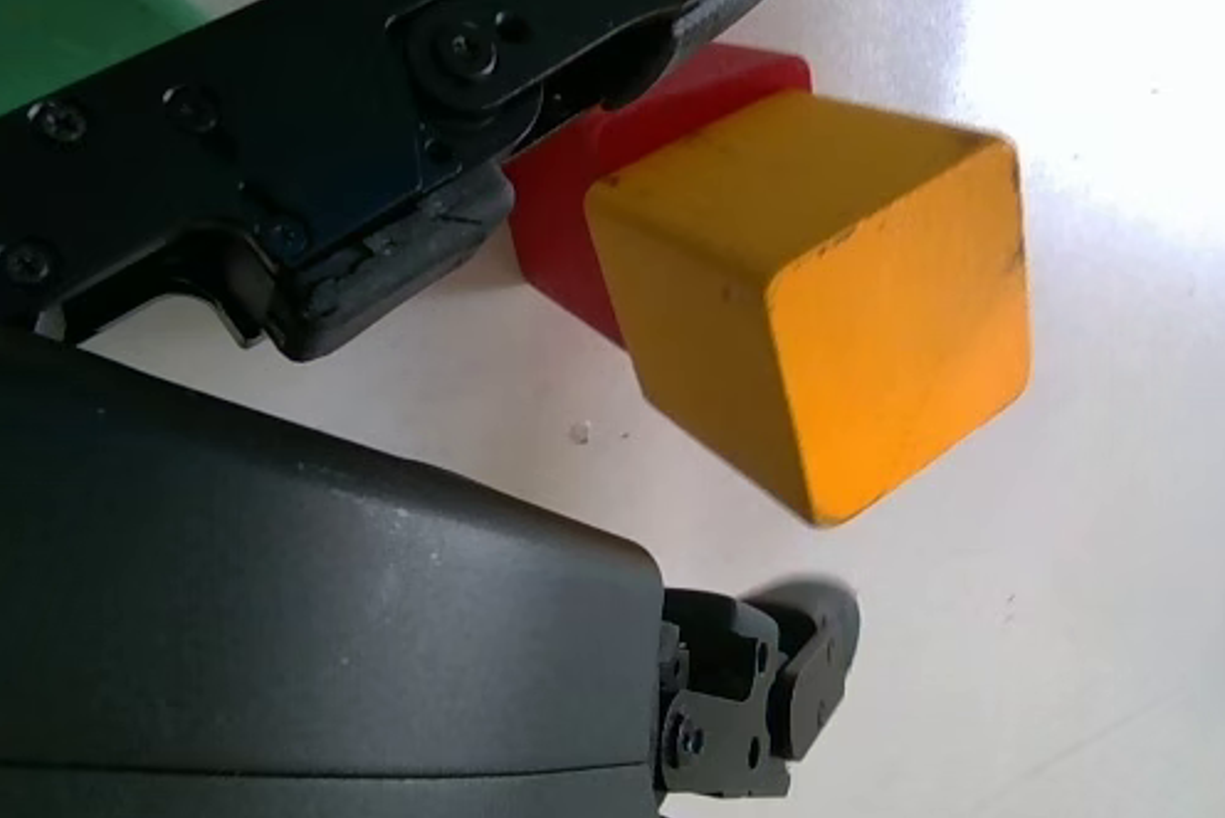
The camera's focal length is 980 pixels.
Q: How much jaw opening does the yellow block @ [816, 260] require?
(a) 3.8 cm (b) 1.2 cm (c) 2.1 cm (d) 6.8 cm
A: d
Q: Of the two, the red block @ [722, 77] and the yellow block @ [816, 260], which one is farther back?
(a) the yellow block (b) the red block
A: b
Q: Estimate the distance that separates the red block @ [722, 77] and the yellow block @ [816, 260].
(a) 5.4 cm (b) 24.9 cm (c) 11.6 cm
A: a
